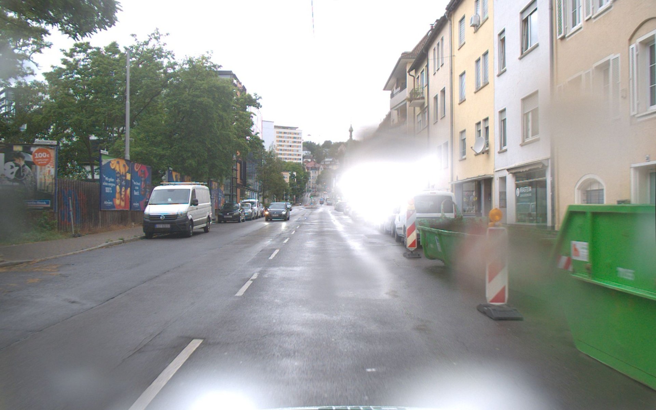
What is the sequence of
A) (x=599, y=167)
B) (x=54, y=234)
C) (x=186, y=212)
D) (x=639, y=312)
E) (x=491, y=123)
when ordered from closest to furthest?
(x=639, y=312)
(x=599, y=167)
(x=54, y=234)
(x=186, y=212)
(x=491, y=123)

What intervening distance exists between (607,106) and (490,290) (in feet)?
36.4

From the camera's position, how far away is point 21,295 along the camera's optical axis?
8.44 metres

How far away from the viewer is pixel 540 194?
68.9 ft

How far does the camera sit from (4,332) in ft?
20.4

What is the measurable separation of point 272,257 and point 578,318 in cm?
972

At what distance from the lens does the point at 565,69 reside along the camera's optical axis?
18265 millimetres

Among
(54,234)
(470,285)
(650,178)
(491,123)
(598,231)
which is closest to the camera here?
(598,231)

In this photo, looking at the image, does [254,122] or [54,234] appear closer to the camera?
[54,234]

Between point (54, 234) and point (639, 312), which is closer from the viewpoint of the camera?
point (639, 312)

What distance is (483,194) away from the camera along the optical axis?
88.9ft

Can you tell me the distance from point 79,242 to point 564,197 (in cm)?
1676

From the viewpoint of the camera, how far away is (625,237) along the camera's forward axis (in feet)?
16.4

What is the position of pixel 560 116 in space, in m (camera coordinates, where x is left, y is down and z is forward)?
(-7.59, -2.71, 18.44)

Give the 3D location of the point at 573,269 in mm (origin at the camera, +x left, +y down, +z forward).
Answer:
(-2610, 707, 6003)

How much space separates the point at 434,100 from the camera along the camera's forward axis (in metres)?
37.6

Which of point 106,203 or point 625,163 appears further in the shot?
point 106,203

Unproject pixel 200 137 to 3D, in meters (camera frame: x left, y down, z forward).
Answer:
(9.87, -4.53, 41.07)

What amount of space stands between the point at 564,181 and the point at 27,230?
19.7 m

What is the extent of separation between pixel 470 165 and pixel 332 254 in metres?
16.3

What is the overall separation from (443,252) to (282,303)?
579 cm

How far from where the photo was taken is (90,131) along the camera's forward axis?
45.4 metres

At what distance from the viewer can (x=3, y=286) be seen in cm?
958
